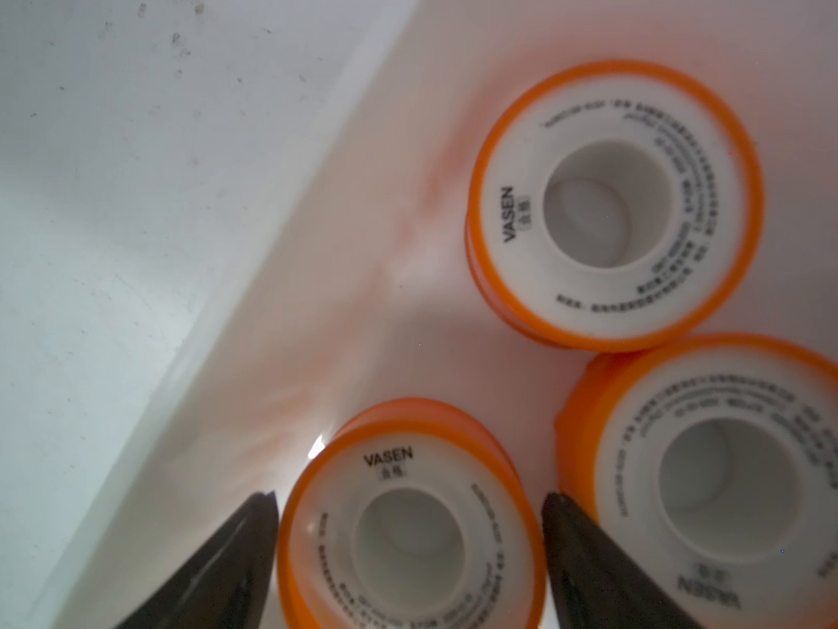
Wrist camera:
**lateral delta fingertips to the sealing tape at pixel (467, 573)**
1.5 centimeters right

